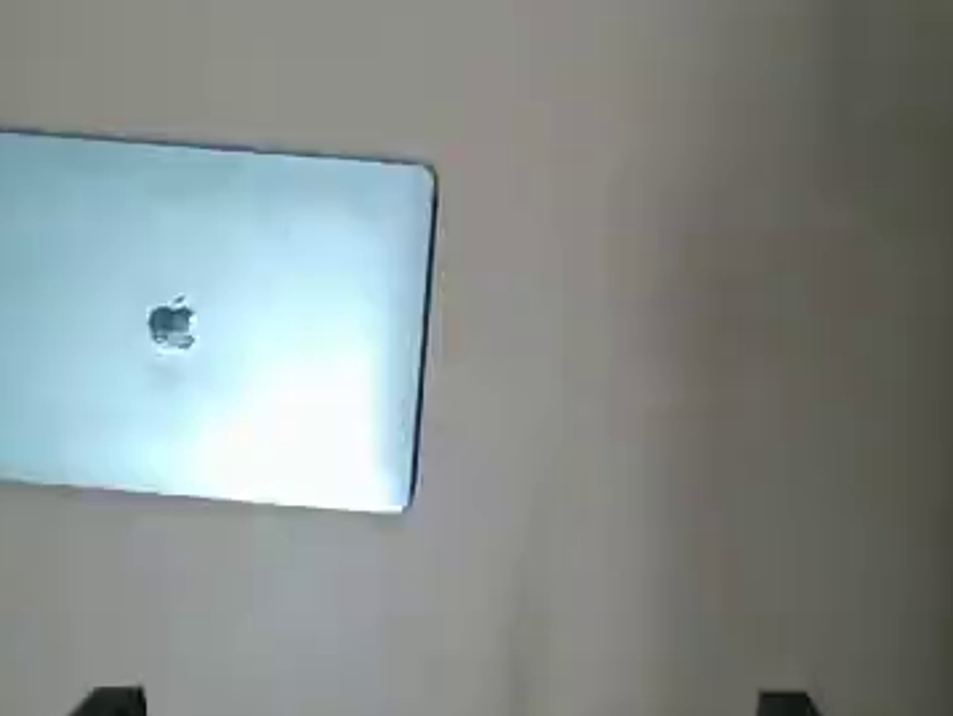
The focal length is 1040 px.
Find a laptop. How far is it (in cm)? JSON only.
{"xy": [169, 318], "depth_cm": 62.7}
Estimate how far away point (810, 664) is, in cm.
63.9
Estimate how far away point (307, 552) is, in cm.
63.7
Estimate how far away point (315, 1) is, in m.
0.619
